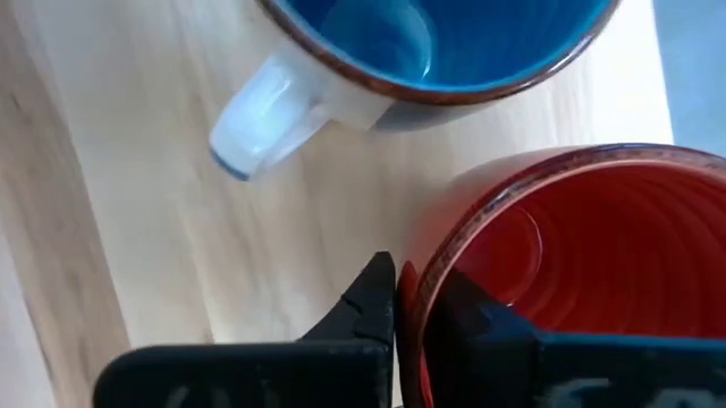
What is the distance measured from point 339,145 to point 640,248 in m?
0.149

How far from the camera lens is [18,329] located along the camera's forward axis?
19.3 cm

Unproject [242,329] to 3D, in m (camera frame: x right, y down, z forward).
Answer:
(-0.074, 0.072, 0.211)

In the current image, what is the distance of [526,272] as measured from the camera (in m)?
0.152

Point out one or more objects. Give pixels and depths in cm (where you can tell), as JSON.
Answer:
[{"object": "red mug", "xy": [567, 261], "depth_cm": 14.3}, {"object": "blue mug", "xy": [454, 45]}]

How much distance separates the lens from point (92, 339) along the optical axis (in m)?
0.199

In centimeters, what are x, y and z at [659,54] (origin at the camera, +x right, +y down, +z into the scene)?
(16.5, -8.5, 20.7)

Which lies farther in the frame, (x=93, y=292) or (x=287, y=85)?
(x=93, y=292)

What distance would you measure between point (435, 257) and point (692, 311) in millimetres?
96

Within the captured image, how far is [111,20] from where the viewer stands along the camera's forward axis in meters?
0.193

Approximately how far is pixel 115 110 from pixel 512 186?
0.691 feet

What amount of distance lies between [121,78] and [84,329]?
5.40 inches

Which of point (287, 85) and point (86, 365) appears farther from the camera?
point (86, 365)

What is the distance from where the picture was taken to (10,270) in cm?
19.1

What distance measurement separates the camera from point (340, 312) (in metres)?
0.069

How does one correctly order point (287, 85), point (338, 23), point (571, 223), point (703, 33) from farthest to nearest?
1. point (703, 33)
2. point (338, 23)
3. point (571, 223)
4. point (287, 85)

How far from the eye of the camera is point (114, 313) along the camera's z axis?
0.200 meters

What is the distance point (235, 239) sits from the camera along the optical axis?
208 mm
